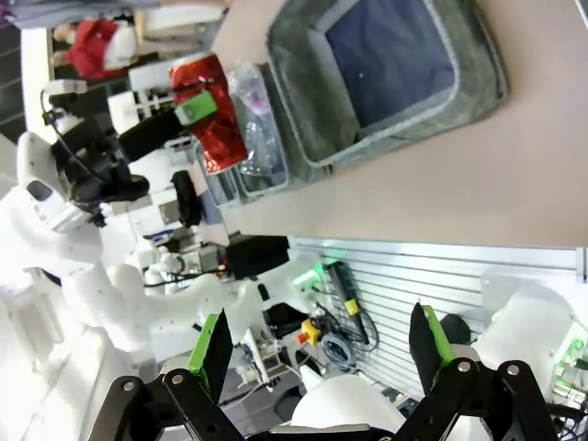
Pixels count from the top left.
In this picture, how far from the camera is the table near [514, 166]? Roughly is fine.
I'd estimate 0.3 meters.

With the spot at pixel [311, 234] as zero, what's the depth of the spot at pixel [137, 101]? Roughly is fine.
About 4.0 meters further away.

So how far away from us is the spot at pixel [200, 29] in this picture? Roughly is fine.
I'd estimate 3.3 meters.

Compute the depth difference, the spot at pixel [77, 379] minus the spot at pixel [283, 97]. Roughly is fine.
2.3 meters farther.

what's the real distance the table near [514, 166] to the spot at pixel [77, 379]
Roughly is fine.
It comes to 3.8 meters.

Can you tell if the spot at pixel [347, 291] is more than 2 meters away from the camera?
Nope.

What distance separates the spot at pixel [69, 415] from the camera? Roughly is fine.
I'd say 2.2 meters.

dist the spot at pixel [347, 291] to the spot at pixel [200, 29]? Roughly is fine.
Just about 3.7 meters.

